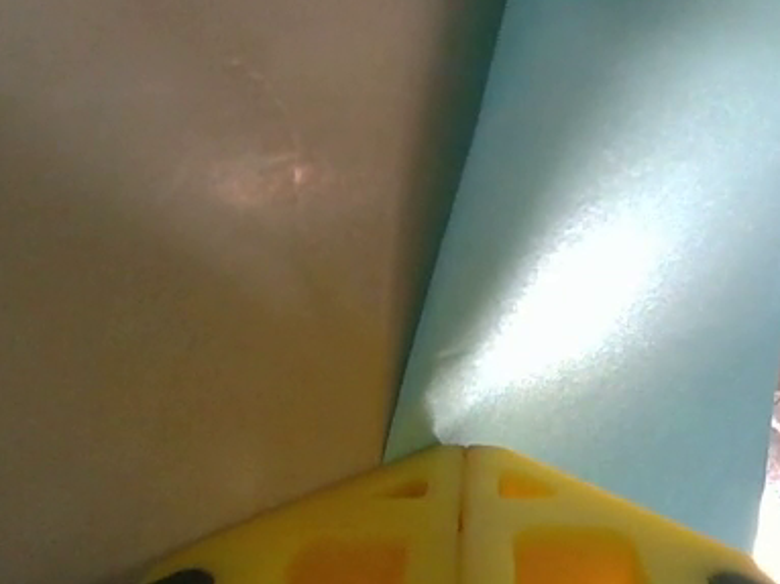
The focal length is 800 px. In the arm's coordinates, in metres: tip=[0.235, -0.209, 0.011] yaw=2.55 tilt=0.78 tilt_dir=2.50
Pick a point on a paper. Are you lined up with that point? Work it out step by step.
Paper: at (666, 108)
Going straight down, the gripper lands at: (448, 481)
Gap right in the picture ≈ 0.034 m
Gap up in the picture ≈ 0.039 m
Picture right, in the arm's axes = (cos(yaw), sin(yaw)) = (cos(2.55), sin(2.55)) = (-0.830, 0.558)
Picture up, in the arm's axes = (-sin(yaw), cos(yaw)) = (-0.558, -0.830)
Move = gap right × picture right + gap up × picture up = 0.034 × (-0.830, 0.558) + 0.039 × (-0.558, -0.830) = (-0.050, -0.013) m
Goal = tip + move = (0.235, -0.209) + (-0.050, -0.013) = (0.185, -0.222) m
Length of the move = √((-0.050)² + (-0.013)²) = 0.052 m
Lined up (within 0.02 m)? 0.052 ≥ 0.02, so no
